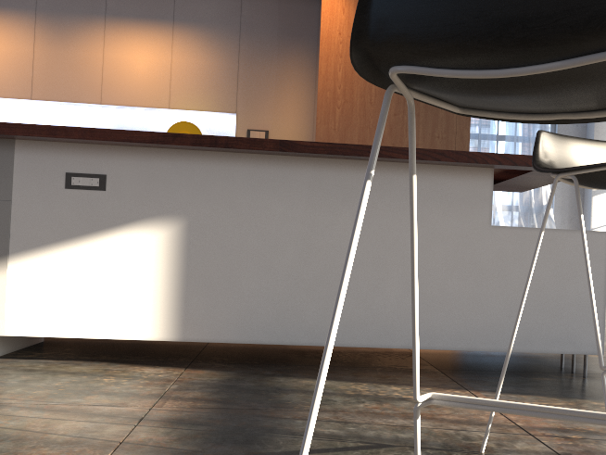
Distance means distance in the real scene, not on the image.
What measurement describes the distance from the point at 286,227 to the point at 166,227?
1.64ft

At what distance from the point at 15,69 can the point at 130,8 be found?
0.93 meters

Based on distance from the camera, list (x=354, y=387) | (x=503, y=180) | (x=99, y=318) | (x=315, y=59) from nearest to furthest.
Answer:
1. (x=354, y=387)
2. (x=99, y=318)
3. (x=503, y=180)
4. (x=315, y=59)

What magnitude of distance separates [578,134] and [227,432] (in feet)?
46.6

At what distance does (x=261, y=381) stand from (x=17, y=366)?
99 cm

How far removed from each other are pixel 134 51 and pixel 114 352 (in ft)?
9.73

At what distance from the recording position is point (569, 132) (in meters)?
15.1

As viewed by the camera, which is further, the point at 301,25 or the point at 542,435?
the point at 301,25

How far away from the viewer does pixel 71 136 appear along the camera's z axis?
3.38 meters

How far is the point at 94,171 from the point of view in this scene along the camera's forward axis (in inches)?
138

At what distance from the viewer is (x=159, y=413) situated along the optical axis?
8.02 feet

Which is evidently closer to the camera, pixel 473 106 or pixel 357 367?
pixel 473 106

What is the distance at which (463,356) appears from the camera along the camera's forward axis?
14.0ft

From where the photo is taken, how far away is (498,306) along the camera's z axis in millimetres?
3521

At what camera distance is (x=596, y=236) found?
3.54 metres

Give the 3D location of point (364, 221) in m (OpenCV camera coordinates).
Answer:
(0.27, -0.02, 3.52)

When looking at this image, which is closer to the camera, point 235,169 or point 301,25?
point 235,169

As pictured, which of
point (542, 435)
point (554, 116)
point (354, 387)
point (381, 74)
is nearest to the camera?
point (381, 74)

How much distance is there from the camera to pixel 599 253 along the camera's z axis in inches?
139

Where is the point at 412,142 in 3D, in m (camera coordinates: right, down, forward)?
(0.15, -0.12, 1.12)

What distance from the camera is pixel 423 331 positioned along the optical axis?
351 cm

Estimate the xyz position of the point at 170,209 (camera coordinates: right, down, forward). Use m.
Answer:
(-0.55, -0.07, 3.50)

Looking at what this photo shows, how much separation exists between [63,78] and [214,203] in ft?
10.3
